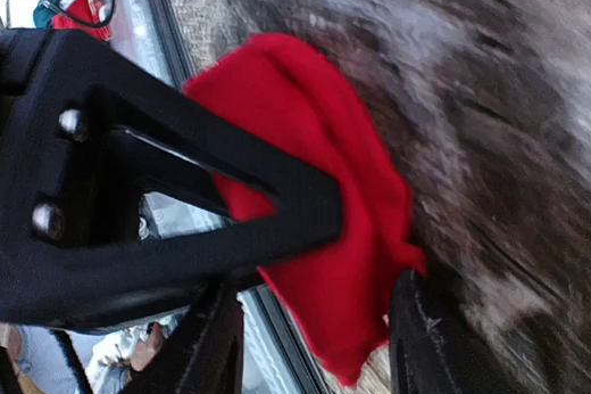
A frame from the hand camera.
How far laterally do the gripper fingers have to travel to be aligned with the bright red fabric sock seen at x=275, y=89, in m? Probably 0.012 meters left.
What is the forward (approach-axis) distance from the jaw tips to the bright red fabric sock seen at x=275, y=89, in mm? Approximately 38 millimeters.
